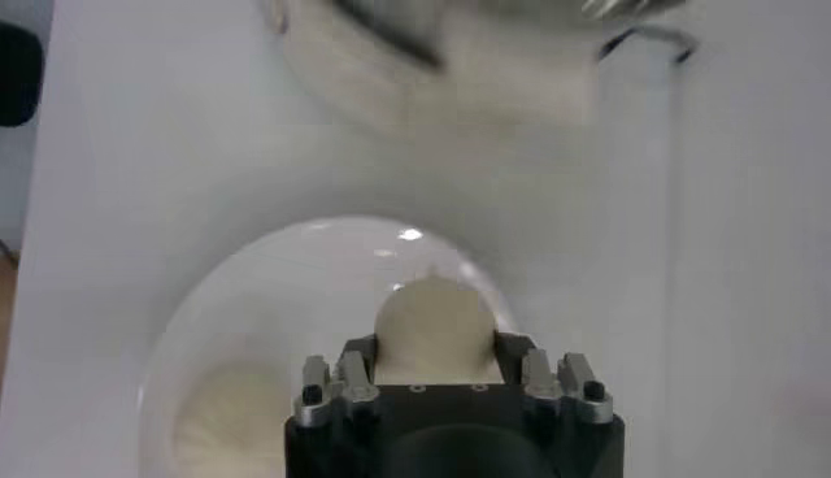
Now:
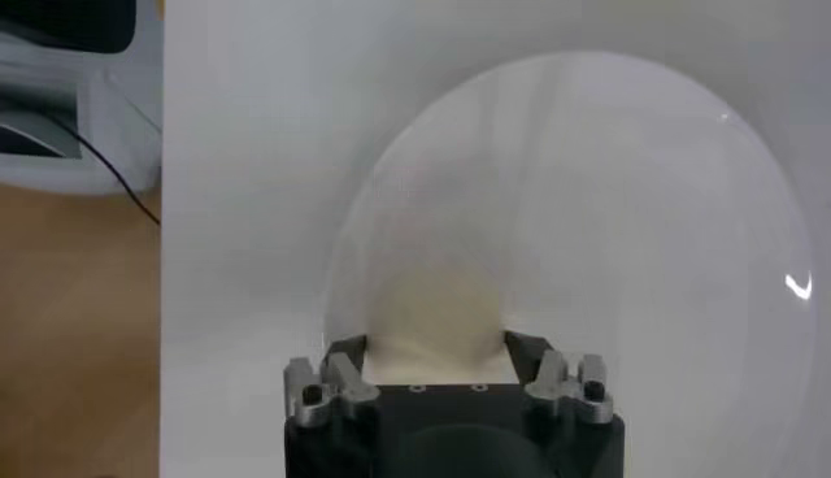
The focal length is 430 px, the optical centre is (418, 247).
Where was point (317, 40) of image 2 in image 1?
[157, 197]
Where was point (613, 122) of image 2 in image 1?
[382, 261]
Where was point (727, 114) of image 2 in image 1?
[462, 259]
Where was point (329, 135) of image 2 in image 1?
[161, 267]
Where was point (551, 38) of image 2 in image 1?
[341, 198]
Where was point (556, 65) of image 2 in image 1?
[332, 225]
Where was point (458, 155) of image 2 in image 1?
[260, 285]
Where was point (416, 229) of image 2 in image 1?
[225, 338]
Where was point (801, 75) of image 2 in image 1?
[528, 227]
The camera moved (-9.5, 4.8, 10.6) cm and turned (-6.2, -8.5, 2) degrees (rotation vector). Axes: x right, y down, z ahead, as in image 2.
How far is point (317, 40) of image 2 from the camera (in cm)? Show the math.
Same point in image 1: (157, 197)
Lens distortion: small
Corrected for the turn = (157, 197) rotated by (6.2, 8.5, -2) degrees = (232, 162)
Disparity in y = 162 - 40 = 122 px
Pixels from centre = 162 - 247 = -85 px
Depth = (focal length × move down - pixels from centre × move ahead) / disparity = (430 × 4.8 - (-85) × 10.6) / 122 = (2064 - (-901)) / 122 = 2965 / 122 = 24.3 cm
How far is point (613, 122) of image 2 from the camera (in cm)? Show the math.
Same point in image 1: (382, 261)
Lens distortion: small
Corrected for the turn = (382, 261) rotated by (6.2, 8.5, -2) degrees = (446, 214)
Disparity in x = 446 - 613 = -167 px
Pixels from centre = 446 - 418 = 28 px
Depth = (focal length × move right - pixels from centre × move ahead) / disparity = (430 × (-9.5) - 28 × 10.6) / (-167) = (-4085 - 296.8) / (-167) = -4381.8 / (-167) = 26.2 cm
